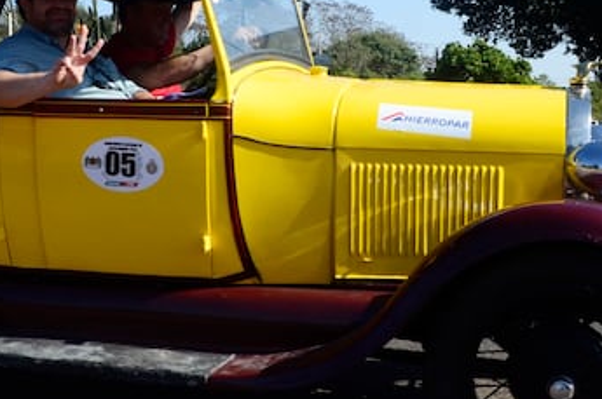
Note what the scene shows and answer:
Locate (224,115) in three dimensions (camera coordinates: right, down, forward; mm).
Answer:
(-292, -319, 3929)

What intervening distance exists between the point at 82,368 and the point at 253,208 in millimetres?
870

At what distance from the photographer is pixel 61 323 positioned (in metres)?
4.19

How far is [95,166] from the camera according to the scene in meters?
4.07

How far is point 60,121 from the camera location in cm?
407

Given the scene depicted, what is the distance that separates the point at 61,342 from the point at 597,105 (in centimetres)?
2082

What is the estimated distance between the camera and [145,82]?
4.84 m

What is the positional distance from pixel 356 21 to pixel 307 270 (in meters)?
44.5

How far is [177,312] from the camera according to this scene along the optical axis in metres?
4.04

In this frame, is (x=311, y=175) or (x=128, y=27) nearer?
(x=311, y=175)

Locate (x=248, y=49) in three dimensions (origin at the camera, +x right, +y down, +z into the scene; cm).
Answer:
(-22, -64, 442)

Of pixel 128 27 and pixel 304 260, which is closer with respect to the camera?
pixel 304 260

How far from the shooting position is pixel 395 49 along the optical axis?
143 feet

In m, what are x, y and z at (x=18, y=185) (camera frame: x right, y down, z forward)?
(-1.15, -0.06, 4.19)

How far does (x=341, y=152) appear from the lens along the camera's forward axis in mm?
3931

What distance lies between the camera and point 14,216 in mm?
4232

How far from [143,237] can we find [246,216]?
17.0 inches

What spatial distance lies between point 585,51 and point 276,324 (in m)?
30.0

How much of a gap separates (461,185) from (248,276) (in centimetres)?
89

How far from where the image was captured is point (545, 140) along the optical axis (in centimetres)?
386
